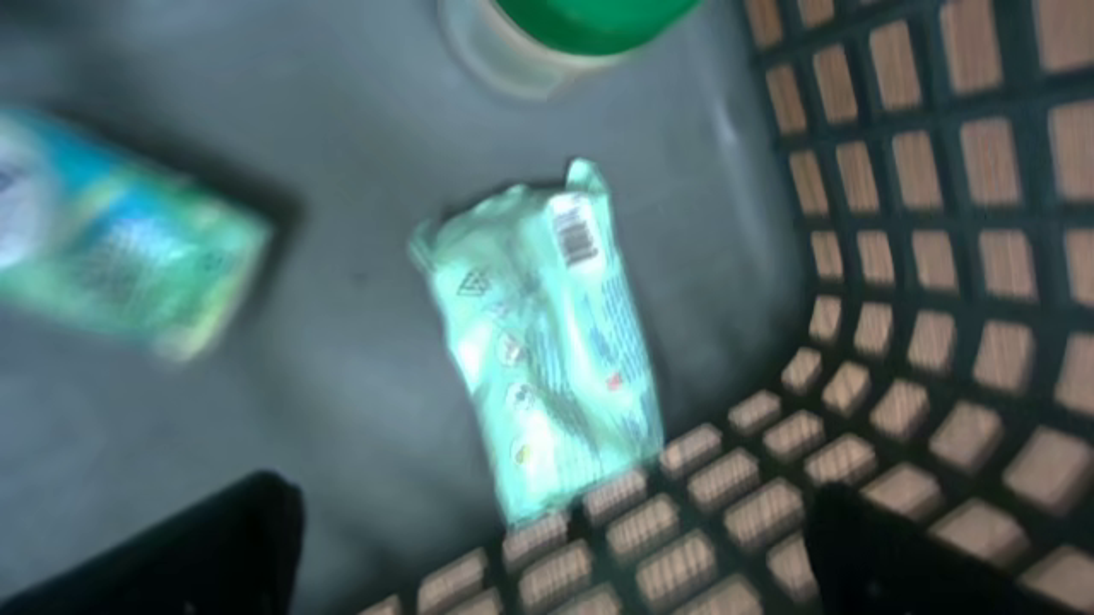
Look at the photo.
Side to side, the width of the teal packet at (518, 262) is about 0.072 meters.
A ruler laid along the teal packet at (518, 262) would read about 0.116 meters.
